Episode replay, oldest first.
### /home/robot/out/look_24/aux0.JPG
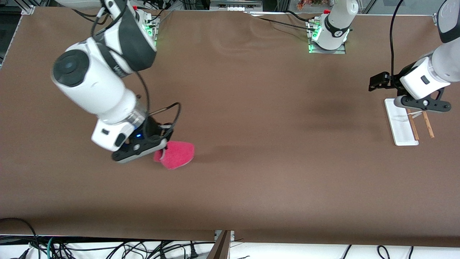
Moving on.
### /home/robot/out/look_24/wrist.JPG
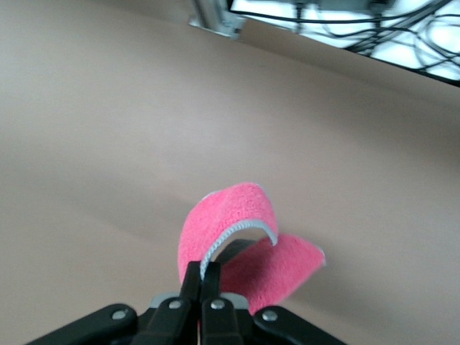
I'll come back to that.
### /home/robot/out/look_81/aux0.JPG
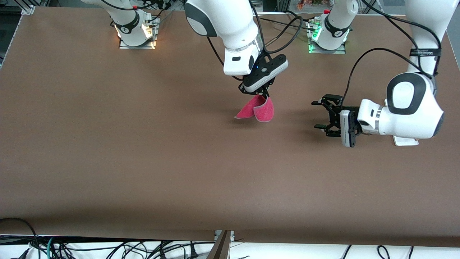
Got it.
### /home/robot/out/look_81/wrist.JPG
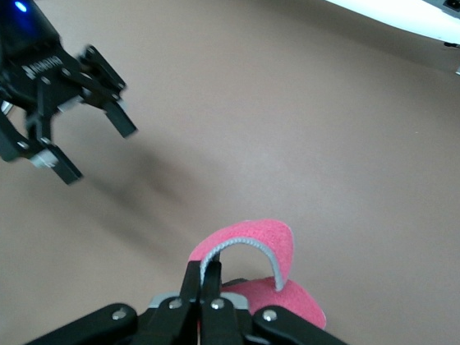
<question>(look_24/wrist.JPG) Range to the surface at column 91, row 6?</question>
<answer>22.3 inches</answer>
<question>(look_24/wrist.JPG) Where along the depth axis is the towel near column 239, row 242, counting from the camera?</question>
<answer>9.3 inches</answer>
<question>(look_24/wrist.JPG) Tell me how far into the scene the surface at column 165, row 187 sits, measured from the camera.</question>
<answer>20.8 inches</answer>
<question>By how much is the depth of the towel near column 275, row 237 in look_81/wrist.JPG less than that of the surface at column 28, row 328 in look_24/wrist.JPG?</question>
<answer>11.2 inches</answer>
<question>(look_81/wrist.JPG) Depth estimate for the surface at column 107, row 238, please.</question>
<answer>22.3 inches</answer>
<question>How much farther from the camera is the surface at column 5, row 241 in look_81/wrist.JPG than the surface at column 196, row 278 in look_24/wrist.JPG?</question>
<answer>17.8 inches</answer>
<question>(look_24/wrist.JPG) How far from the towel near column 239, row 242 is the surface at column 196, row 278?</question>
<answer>3.8 inches</answer>
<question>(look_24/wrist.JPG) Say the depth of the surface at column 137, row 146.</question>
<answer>21.2 inches</answer>
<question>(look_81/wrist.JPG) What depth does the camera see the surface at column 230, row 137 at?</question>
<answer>22.8 inches</answer>
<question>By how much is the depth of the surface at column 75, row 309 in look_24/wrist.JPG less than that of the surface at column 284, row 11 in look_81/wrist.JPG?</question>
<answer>3.9 inches</answer>
